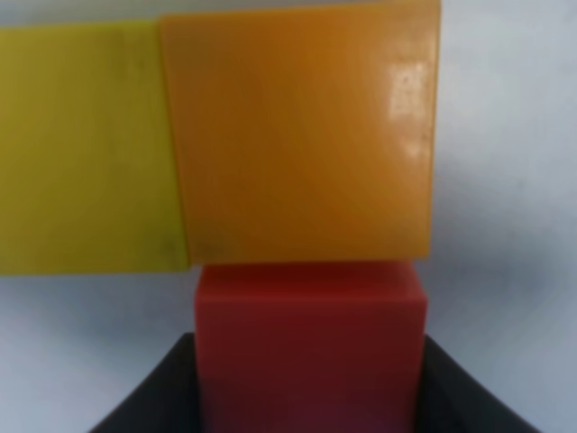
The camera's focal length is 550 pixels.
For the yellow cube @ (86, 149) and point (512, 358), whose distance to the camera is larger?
point (512, 358)

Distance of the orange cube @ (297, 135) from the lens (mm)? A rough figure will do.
85

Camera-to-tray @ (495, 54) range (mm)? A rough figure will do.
no tray in this image

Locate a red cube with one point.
(311, 343)

